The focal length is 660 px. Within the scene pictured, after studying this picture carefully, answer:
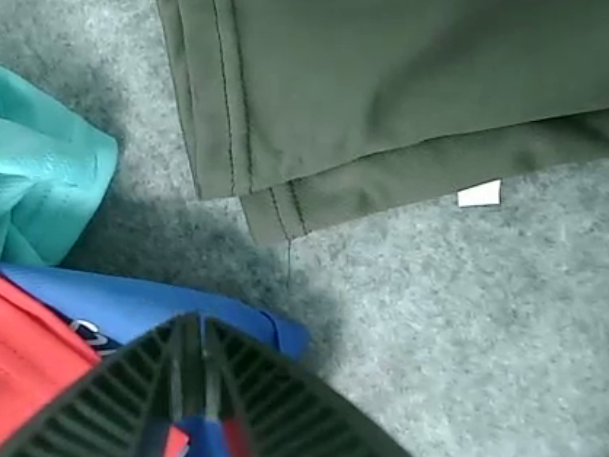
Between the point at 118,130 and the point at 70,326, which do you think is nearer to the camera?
the point at 70,326

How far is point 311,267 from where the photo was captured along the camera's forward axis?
0.242 meters

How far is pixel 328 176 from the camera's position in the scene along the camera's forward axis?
23.4 cm

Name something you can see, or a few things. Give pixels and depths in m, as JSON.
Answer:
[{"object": "bright blue shirt", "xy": [127, 303], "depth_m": 0.200}, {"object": "tiny white tag", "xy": [480, 192], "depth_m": 0.233}]

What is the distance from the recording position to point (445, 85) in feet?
0.718

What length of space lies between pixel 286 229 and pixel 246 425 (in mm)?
142

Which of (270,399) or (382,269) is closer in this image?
(270,399)

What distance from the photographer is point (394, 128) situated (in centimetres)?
22.5

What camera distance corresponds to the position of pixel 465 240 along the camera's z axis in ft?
0.780

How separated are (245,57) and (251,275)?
0.079 meters

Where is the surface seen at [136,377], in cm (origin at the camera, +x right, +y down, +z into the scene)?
(-2.8, 2.5, 10.8)

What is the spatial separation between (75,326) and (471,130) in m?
0.143

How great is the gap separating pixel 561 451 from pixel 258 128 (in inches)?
6.34

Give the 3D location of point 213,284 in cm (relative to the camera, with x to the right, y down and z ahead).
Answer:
(-3.4, 2.1, 24.5)

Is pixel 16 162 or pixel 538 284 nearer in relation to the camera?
pixel 16 162

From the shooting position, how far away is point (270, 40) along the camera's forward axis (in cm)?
21.8

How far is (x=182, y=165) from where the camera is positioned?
0.771 ft

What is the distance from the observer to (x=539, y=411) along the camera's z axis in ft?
0.817
